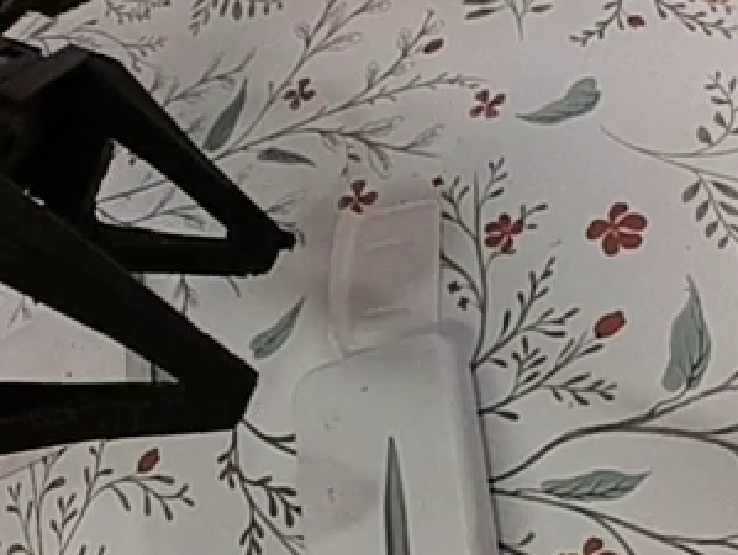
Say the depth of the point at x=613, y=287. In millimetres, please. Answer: ~230 mm
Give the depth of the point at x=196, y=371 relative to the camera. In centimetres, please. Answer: ~17.2 cm
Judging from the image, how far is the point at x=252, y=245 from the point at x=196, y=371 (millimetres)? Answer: ~78 mm
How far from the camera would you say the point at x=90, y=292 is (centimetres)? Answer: ~15.7 cm
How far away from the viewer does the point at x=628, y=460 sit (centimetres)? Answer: ~20.9 cm
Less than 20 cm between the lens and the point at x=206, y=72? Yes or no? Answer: No
